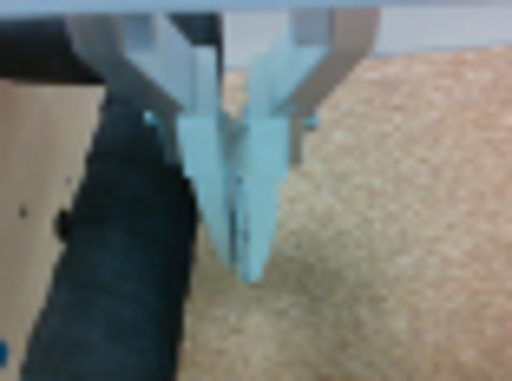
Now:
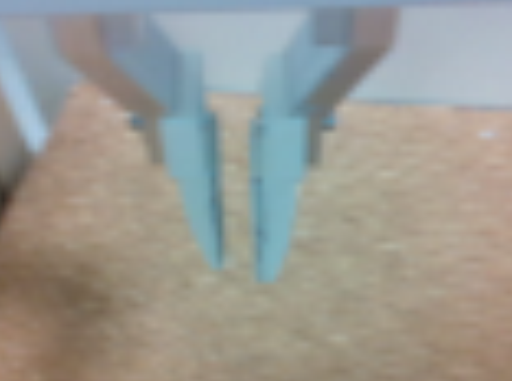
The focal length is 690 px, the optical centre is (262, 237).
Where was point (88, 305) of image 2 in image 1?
out of view
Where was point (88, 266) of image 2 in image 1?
out of view
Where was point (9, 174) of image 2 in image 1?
out of view
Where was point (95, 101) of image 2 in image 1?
out of view
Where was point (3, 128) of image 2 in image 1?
out of view
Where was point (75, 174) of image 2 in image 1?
out of view
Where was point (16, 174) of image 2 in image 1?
out of view
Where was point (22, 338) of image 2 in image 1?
out of view
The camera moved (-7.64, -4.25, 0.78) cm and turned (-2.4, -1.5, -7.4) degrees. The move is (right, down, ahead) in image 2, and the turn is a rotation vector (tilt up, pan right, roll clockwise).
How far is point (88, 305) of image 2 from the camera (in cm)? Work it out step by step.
In image 1: out of view, so can't triangulate
Depth ≈ 35.0 cm
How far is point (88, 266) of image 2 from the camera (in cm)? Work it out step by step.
In image 1: out of view, so can't triangulate
Depth ≈ 36.4 cm
